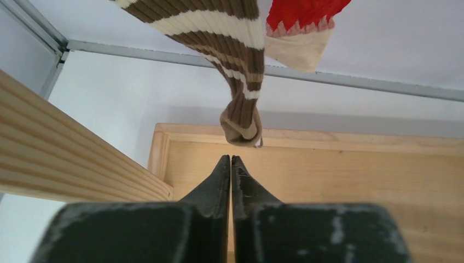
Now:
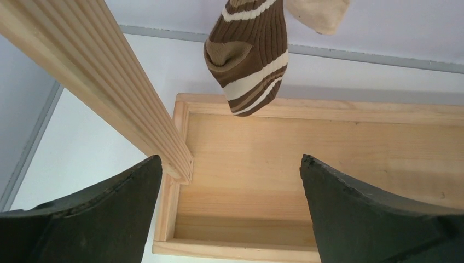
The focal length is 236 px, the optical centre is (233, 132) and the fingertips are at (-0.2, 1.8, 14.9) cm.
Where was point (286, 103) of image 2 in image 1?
[268, 134]
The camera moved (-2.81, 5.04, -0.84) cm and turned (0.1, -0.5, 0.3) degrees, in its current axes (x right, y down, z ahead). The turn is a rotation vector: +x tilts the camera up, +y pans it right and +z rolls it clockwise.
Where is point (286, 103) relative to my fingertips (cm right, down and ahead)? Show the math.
Same point in image 1: (268, 134)
Lens distortion: small
Corrected for the turn = (268, 134) rotated by (-0.1, 0.5, -0.3) degrees = (270, 134)
Parallax in y = 134 - 103 = 31 px
Pixels from centre = 134 - 132 = 2 px
Depth = (focal length * move down - pixels from centre * move ahead) / parallax = (236 * 5.04 - 2 * (-0.84)) / 31 = (1189.44 - (-1.68)) / 31 = 1191.12 / 31 = 38.4 cm
Right of the camera: about 8.8 cm
Down from the camera: about -4.7 cm
Offset = (right, down, depth) - fingertips = (8.8, -4.7, 38.4) - (-0.2, 1.8, 14.9) = (9.0, -6.5, 23.5) cm
Would the fingertips close on that exact spot? no
